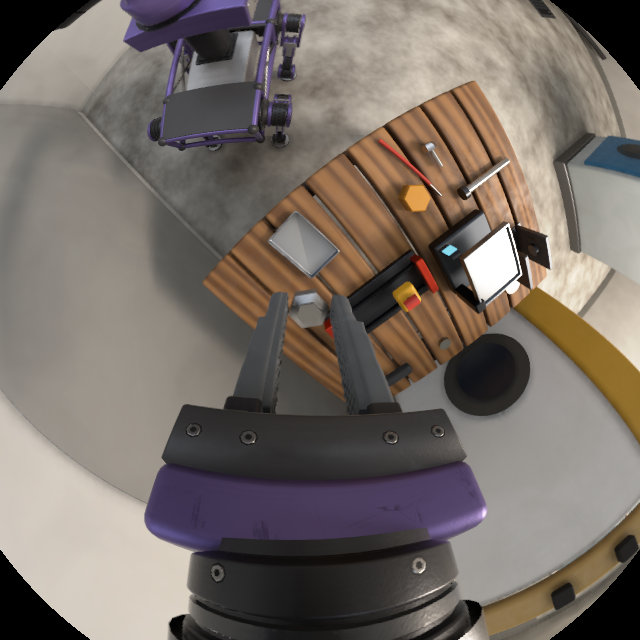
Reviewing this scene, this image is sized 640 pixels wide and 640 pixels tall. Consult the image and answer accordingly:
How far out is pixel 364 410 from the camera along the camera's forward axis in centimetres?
7.8

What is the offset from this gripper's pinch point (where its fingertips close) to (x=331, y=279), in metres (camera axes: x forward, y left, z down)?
(0.380, -0.034, -0.083)

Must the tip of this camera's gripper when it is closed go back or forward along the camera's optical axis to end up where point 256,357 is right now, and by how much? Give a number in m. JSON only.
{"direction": "back", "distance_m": 0.071}

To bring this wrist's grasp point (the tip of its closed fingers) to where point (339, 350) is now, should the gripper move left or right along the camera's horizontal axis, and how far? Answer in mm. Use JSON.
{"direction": "right", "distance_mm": 18}

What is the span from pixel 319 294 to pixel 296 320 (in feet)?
0.08

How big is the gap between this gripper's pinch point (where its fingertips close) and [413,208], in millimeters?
408

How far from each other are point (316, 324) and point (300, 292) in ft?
0.09

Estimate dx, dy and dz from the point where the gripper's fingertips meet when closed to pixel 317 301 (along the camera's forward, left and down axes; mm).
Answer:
(-5, -6, -2)

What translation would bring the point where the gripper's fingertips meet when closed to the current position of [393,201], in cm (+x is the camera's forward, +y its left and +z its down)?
(29.2, -16.9, -24.9)

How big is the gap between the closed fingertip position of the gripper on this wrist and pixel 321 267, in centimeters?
36.6

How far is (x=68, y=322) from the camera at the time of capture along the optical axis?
336 mm

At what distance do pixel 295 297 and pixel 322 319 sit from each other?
0.085ft

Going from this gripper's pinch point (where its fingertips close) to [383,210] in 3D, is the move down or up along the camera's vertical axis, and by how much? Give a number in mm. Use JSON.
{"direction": "up", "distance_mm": 229}

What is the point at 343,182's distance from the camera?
435 millimetres

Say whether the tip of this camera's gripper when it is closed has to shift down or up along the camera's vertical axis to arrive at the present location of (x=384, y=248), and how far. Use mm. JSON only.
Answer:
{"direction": "up", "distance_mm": 153}

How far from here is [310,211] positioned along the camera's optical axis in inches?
18.26

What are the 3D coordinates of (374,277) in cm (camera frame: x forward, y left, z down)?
(54.3, -12.8, -10.0)

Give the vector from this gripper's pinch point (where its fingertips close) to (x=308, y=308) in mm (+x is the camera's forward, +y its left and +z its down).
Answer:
(-6, 0, 3)

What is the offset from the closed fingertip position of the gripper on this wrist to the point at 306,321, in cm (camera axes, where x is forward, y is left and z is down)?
(-0.1, 0.2, 1.2)

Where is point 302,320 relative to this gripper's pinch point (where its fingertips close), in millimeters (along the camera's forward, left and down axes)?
(-2, 5, 12)
